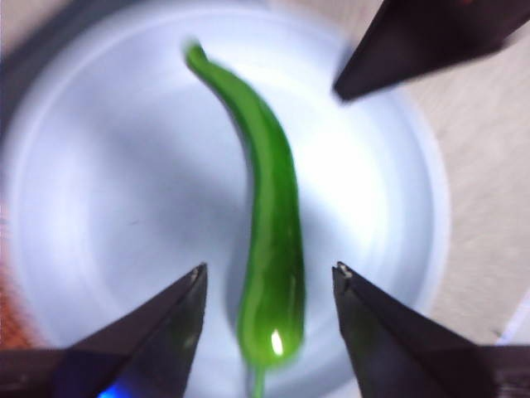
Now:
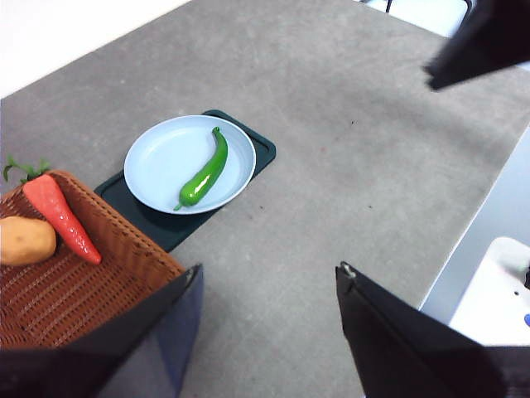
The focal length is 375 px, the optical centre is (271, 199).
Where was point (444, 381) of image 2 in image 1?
on the gripper
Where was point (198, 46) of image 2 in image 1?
out of view
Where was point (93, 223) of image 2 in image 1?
out of view
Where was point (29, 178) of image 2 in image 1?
out of view
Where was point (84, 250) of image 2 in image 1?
out of view
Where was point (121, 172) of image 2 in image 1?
out of view
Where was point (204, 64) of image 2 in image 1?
out of view
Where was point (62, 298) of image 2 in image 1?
out of view
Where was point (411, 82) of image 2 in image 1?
out of view
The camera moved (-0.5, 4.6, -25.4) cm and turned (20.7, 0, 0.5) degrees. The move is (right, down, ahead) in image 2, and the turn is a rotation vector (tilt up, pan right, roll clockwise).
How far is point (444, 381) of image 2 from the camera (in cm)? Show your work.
In image 1: it moves with the camera, so can't triangulate
Depth by eye ≈ 6.8 cm
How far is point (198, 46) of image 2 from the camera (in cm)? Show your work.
In image 1: out of view, so can't triangulate
Depth by eye ≈ 79.8 cm
